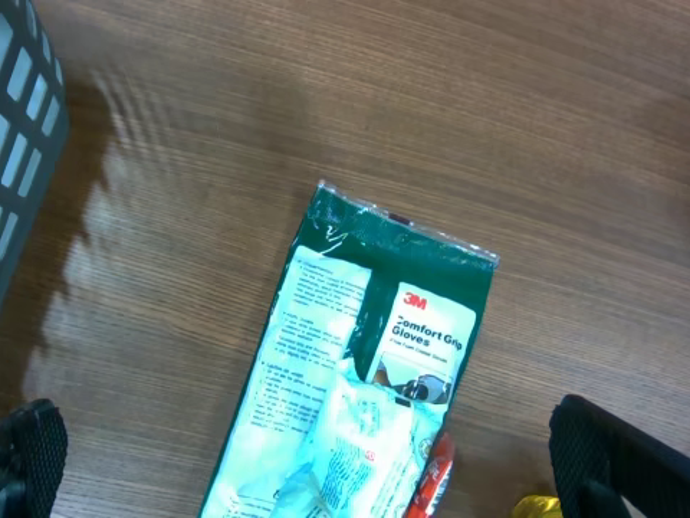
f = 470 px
**Question:** Is the green glove package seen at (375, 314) less than 40 centimetres from where the fingers end?
[A] No
[B] Yes
**Answer:** B

